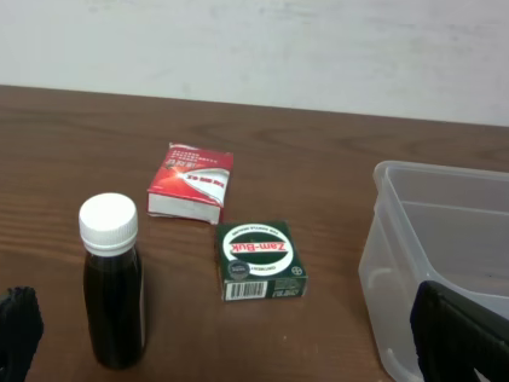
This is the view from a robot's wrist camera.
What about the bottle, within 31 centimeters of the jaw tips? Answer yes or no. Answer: Yes.
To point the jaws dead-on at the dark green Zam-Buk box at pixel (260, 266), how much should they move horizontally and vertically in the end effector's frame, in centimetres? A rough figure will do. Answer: Right by 3 centimeters, then down by 13 centimeters.
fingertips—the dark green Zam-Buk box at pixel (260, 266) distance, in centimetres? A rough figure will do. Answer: 21 centimeters.
